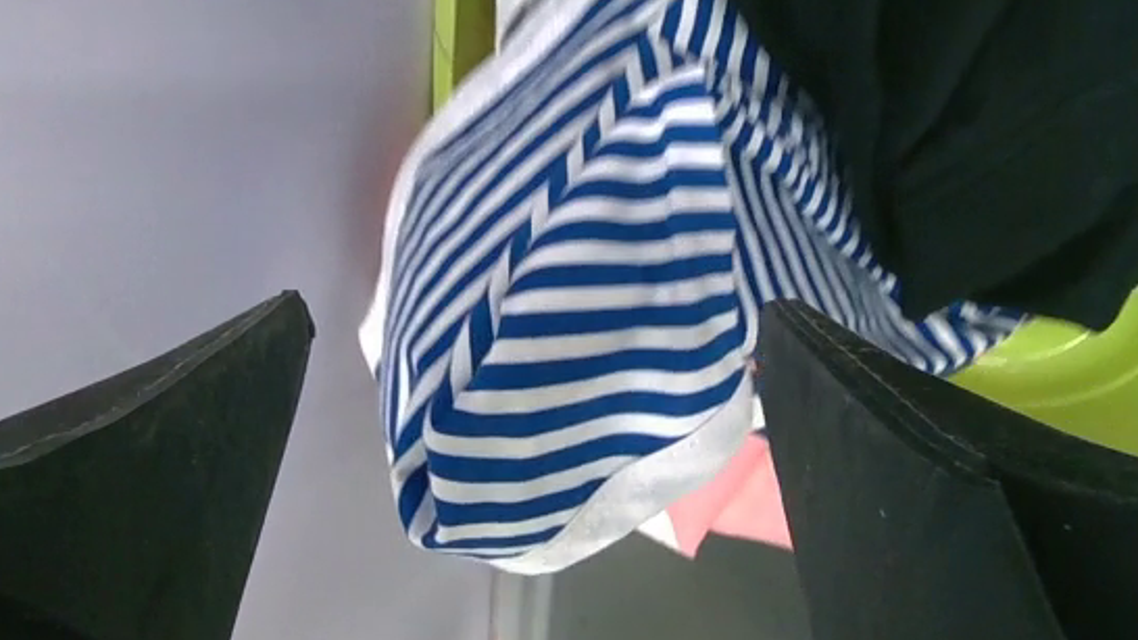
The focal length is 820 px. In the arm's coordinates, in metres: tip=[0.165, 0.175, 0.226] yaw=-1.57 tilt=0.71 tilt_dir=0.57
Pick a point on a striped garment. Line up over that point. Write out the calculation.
Striped garment: at (622, 184)
Spot straight below the gripper: (628, 244)
Error right in the picture ≈ -0.005 m
Error up in the picture ≈ 0.012 m
Picture right, in the arm's axes = (cos(yaw), sin(yaw)) = (cos(-1.57), sin(-1.57)) = (0.001, -1.000)
Picture up, in the arm's axes = (-sin(yaw), cos(yaw)) = (1.000, 0.001)
Move = error right × picture right + error up × picture up = -0.005 × (0.001, -1.000) + 0.012 × (1.000, 0.001) = (0.012, 0.005) m
New position = tip + move = (0.165, 0.175) + (0.012, 0.005) = (0.177, 0.180) m
Length of the move = √(0.012² + 0.005²) = 0.013 m
Lined up before the move (within 0.02 m)? 0.013 < 0.02, so yes
